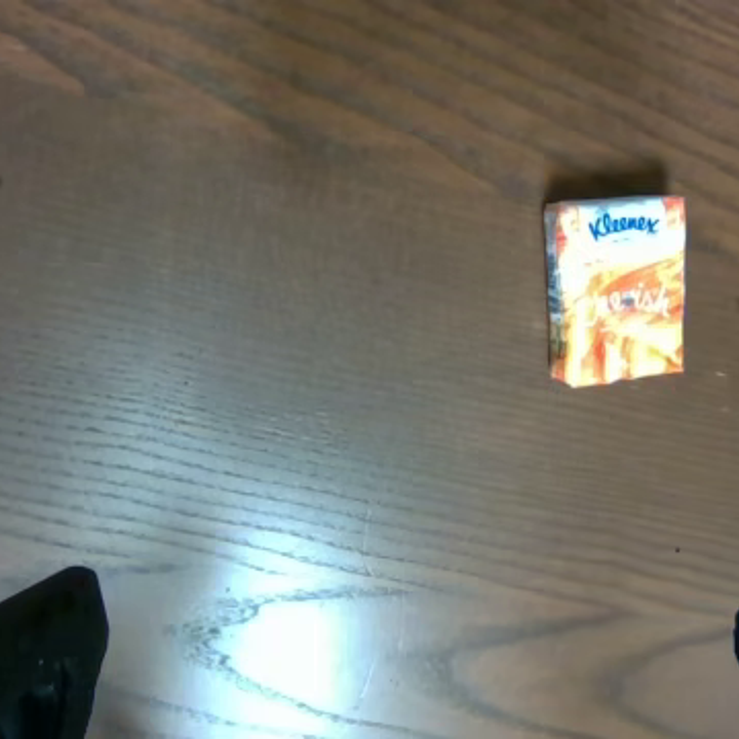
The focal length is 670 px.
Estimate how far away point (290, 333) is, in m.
0.273
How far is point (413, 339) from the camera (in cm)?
28.4
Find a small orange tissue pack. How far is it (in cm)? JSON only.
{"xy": [614, 239], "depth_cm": 26.1}
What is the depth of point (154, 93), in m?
0.244
